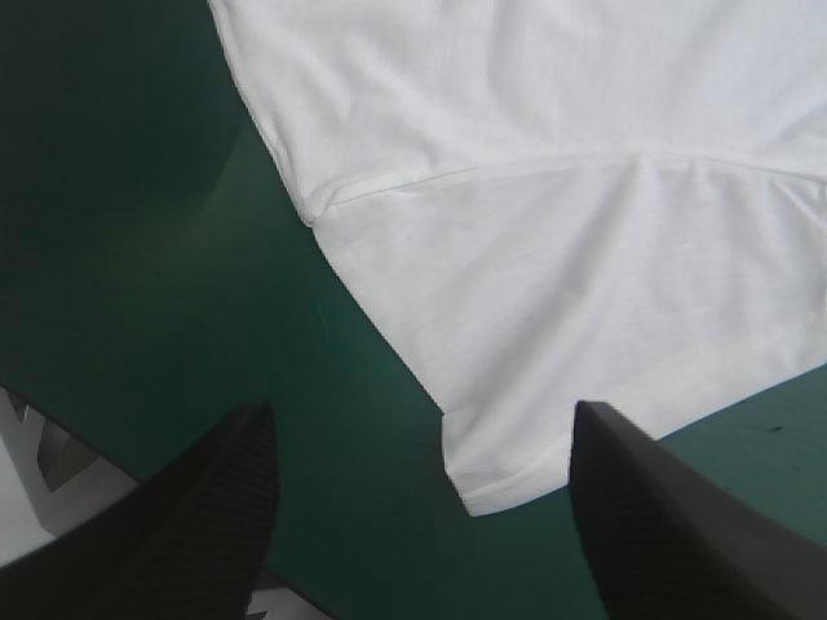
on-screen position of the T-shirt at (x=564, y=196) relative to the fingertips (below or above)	above
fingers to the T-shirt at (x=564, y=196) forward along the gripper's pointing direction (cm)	18.7
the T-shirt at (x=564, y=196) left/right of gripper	right
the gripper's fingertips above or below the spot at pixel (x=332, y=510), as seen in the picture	above
